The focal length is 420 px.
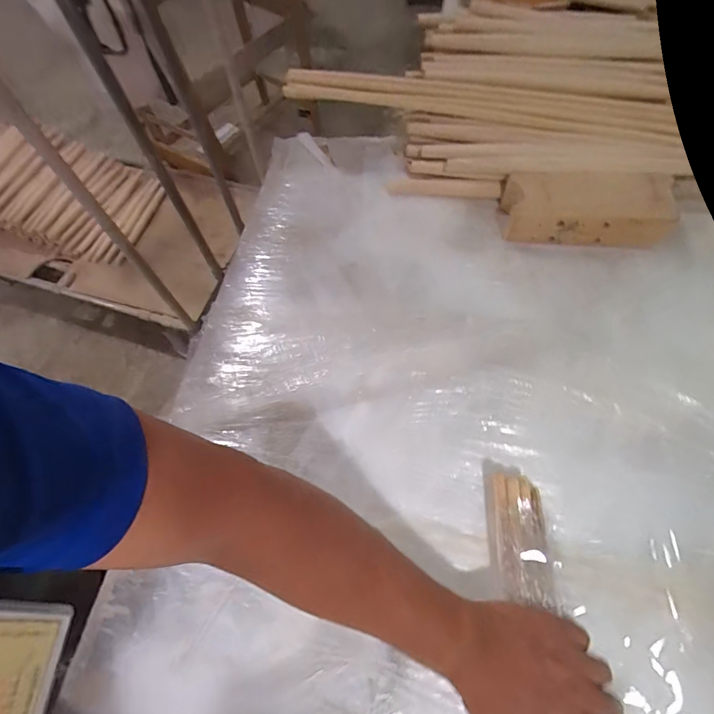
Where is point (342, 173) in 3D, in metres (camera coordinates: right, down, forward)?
(-0.023, -0.286, 0.651)

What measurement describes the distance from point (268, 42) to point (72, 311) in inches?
46.17

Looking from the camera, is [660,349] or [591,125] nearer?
[660,349]

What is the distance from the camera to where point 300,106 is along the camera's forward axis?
5.669ft

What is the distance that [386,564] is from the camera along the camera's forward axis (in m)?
0.329

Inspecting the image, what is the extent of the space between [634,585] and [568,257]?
1.309 ft

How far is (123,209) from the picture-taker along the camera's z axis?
1433mm

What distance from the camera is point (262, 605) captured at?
0.425 metres

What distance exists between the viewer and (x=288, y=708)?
38.7cm

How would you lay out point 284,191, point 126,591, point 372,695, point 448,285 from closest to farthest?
point 372,695
point 126,591
point 448,285
point 284,191

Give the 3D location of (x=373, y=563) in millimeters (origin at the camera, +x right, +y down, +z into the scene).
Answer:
(13, 157, 317)

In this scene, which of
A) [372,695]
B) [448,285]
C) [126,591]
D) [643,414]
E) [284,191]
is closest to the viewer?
[372,695]

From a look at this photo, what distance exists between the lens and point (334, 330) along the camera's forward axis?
0.516m

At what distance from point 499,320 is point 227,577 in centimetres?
42.9

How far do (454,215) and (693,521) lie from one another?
473mm

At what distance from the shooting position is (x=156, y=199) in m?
1.326

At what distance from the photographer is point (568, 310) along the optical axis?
53.5 centimetres

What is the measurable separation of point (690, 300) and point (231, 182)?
4.601ft

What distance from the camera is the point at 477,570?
42.5cm

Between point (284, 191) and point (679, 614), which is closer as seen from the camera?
point (679, 614)

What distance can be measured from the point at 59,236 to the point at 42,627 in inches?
58.77

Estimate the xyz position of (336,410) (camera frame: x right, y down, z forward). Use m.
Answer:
(-0.024, 0.063, 0.500)
